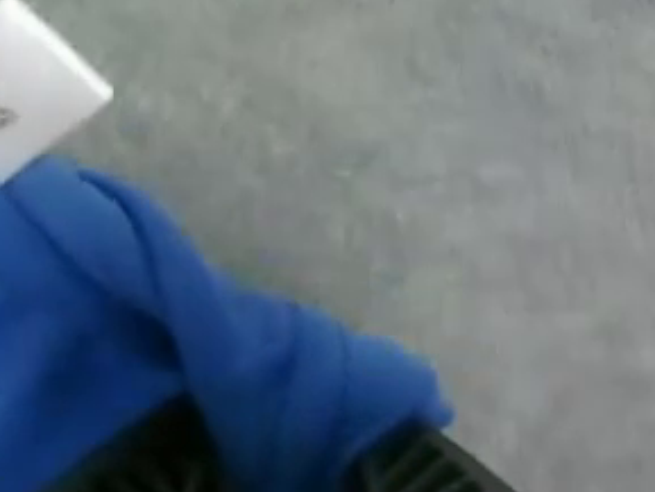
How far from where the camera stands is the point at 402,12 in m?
0.333

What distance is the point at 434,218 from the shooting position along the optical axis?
0.314 meters

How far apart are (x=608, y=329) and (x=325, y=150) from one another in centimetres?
11.7

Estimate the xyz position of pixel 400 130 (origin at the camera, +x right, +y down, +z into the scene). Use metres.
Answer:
(0.023, -0.036, 0.317)

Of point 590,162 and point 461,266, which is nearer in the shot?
point 461,266

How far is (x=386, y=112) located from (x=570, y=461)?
0.121 m

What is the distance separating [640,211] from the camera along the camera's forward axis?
368mm

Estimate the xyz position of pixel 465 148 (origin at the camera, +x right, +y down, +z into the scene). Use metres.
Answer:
(0.045, -0.032, 0.330)

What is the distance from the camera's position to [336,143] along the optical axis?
0.303 metres

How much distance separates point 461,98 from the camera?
0.336 metres

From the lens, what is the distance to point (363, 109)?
31.2cm

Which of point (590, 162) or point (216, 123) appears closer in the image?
point (216, 123)

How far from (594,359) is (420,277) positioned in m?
0.071

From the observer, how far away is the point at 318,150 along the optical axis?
29.9cm

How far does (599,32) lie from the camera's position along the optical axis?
0.388 m

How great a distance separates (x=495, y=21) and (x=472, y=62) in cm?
2.3
